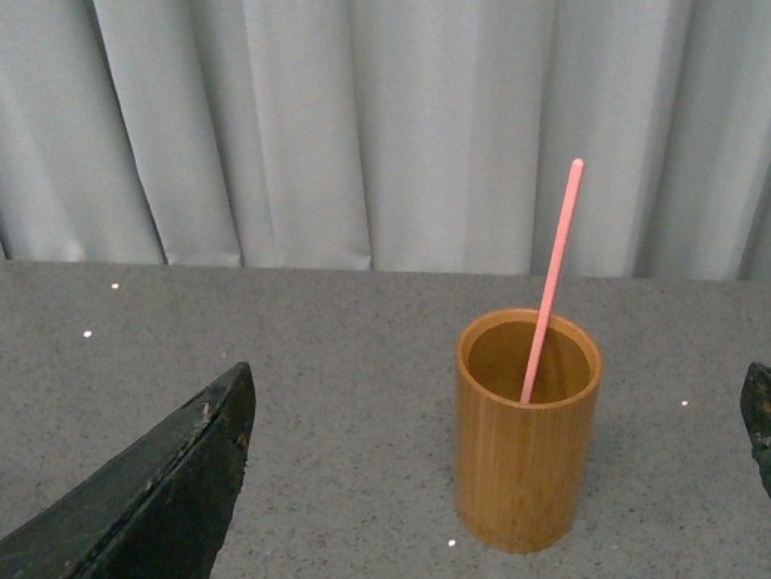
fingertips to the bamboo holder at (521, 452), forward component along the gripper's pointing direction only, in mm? 144
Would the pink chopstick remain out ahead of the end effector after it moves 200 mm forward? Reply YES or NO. YES
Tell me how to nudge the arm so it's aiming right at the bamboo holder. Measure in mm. right by 36, then down by 186
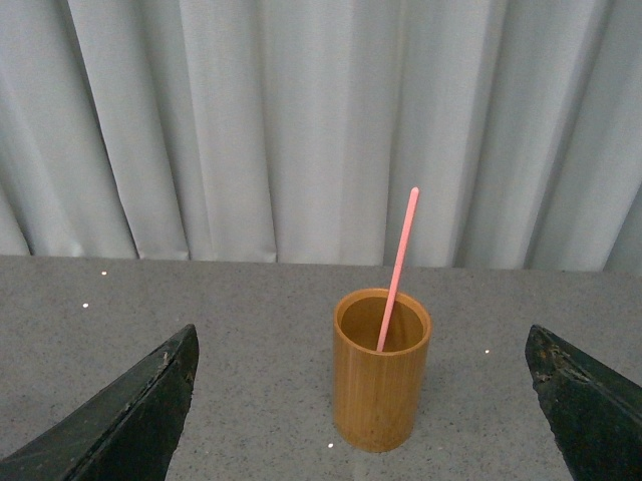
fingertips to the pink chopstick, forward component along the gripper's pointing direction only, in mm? 247
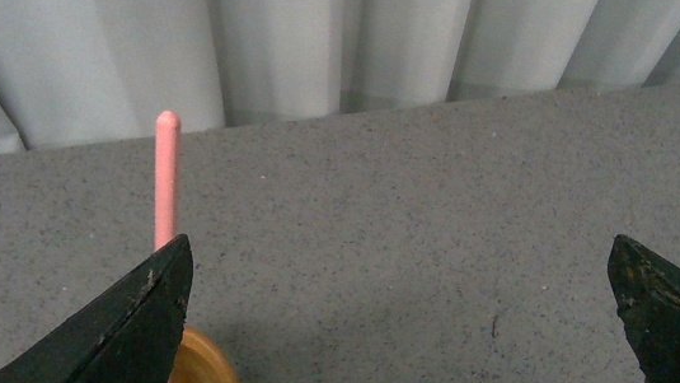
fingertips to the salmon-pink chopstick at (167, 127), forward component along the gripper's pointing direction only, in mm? 78
